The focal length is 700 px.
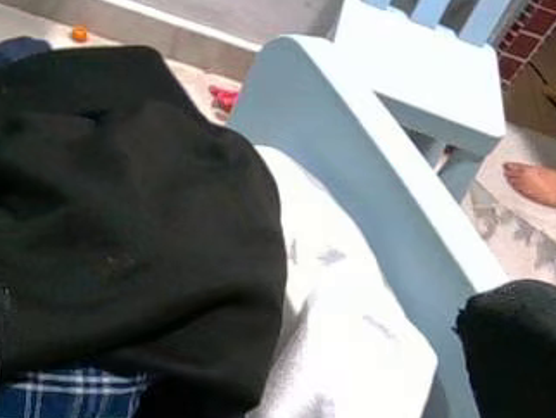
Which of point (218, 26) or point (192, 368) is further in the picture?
point (218, 26)

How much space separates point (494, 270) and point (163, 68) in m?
0.198

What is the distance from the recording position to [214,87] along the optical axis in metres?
1.440

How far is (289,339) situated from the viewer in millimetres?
330

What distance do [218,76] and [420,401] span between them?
1219 millimetres

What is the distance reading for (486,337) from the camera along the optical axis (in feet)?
0.316

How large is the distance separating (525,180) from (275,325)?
4.601ft

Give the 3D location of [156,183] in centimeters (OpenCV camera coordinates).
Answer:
(-4.9, -1.0, 27.7)

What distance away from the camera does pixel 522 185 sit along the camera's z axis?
1.573 m

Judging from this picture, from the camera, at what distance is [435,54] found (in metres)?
1.243

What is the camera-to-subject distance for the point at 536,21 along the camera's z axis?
4.418 feet

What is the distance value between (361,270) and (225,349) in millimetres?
137

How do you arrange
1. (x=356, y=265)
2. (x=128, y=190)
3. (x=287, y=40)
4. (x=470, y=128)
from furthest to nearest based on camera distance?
(x=470, y=128) > (x=287, y=40) > (x=356, y=265) > (x=128, y=190)

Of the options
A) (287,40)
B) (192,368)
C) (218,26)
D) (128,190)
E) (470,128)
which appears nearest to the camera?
(192,368)

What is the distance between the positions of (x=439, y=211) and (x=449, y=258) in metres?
0.028

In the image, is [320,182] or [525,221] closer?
[320,182]

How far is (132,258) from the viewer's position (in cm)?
22.9

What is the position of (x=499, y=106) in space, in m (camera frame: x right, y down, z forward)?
(0.348, -0.160, 1.193)

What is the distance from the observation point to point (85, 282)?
0.213 metres

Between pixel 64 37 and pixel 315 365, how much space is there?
1.227 metres

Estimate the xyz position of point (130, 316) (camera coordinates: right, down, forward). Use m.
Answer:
(-0.046, 0.033, 0.211)

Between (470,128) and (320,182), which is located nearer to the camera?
(320,182)

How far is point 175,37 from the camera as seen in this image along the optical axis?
141.4 cm
